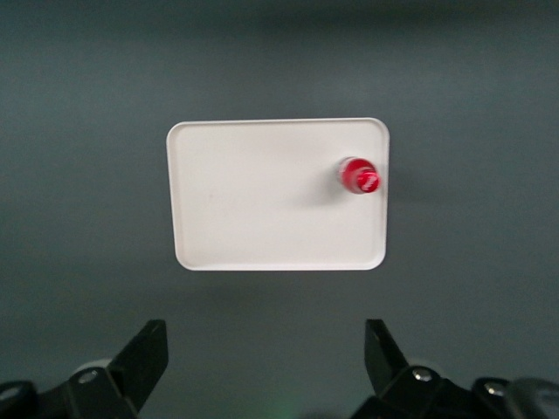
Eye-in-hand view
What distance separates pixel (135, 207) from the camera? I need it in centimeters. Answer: Roughly 61.8 cm.
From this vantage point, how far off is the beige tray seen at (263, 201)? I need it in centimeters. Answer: About 60.4 cm.
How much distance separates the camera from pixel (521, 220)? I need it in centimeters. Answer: Roughly 59.4 cm from the viewpoint.
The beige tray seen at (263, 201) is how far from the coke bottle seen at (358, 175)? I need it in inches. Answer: Around 8.5 in.
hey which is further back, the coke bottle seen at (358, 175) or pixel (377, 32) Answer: That's pixel (377, 32).
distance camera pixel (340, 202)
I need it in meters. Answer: About 0.599 m from the camera.
